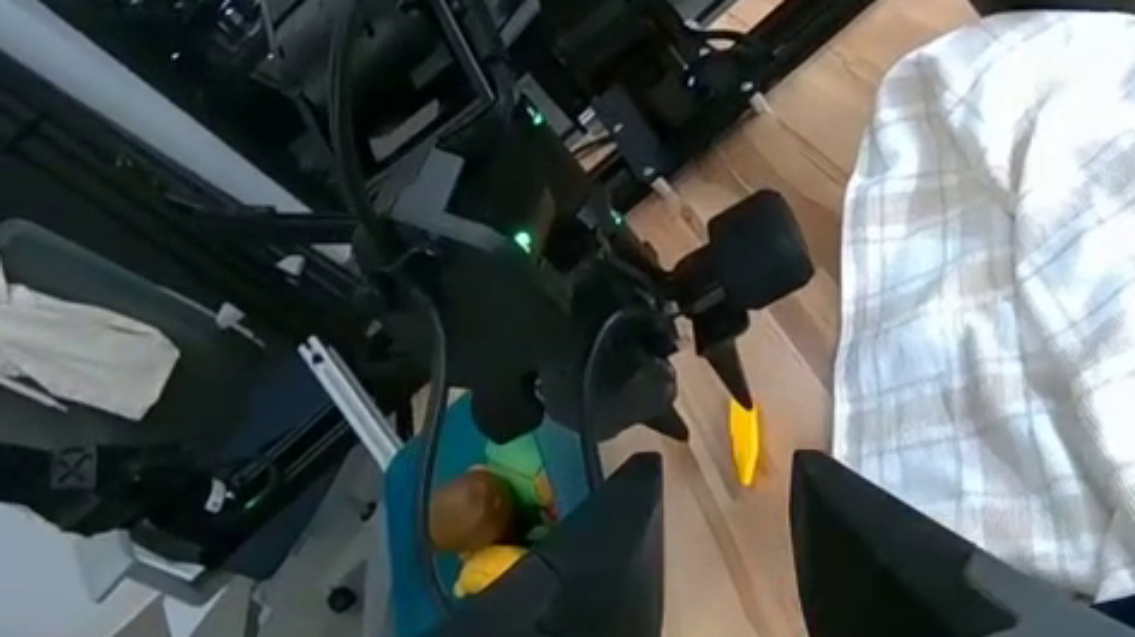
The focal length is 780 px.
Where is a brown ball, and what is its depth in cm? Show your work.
Position in the image: (472, 515)
Opposite edges: (429, 521), (510, 501)
Size in the image = sqrt((510 - 429)^2 + (521 - 501)^2) = 83 px
Real size ≈ 5.2 cm
Distance from the camera = focal length * real size / size in the image = 780 * 5.2 / 83 = 48.9 cm
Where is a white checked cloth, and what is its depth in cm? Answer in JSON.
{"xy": [1124, 368], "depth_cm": 33.0}
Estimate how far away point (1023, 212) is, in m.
0.40
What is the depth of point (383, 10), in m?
0.28
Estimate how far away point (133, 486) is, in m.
0.70
